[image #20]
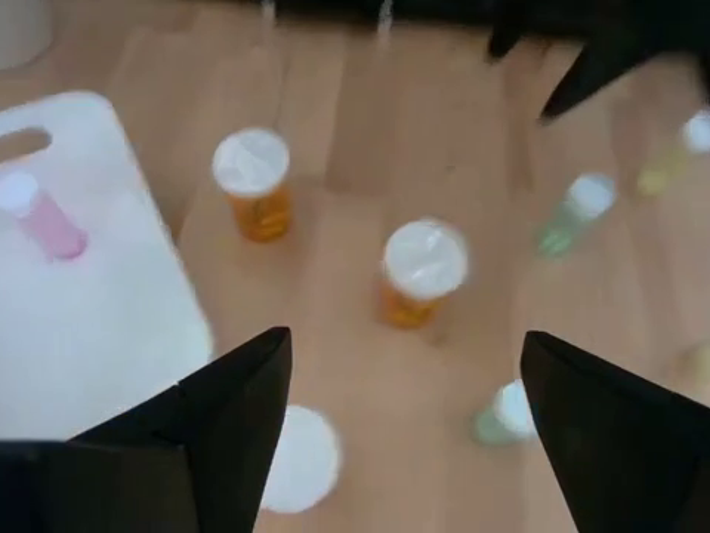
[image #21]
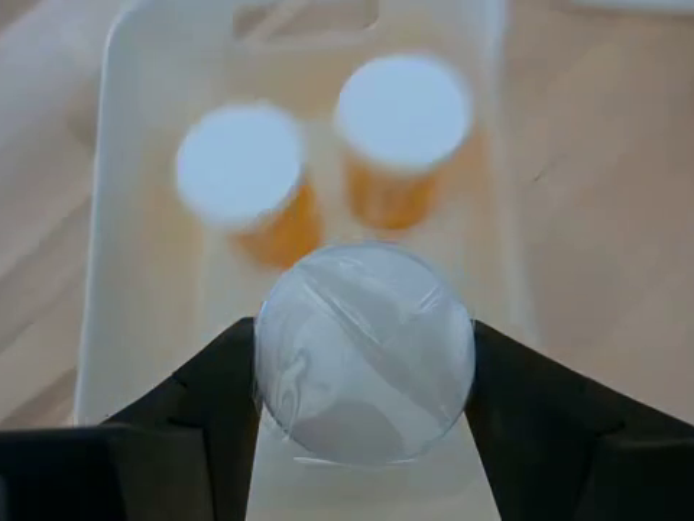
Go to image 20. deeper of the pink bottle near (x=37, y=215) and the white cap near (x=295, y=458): The pink bottle
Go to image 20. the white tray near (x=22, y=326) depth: 29.4 centimeters
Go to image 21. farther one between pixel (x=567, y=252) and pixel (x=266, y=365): Pixel (x=567, y=252)
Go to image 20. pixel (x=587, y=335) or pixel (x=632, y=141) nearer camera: Pixel (x=587, y=335)
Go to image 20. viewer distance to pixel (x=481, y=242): 34.8 centimeters
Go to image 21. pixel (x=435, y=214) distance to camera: 22.5 centimeters
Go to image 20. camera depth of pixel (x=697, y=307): 33.5 centimeters
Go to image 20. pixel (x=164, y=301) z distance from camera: 30.7 centimeters
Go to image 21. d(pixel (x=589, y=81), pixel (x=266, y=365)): 23.1 centimeters
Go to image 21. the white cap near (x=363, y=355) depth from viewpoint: 9.1 centimeters
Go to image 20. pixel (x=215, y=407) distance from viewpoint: 6.9 centimeters
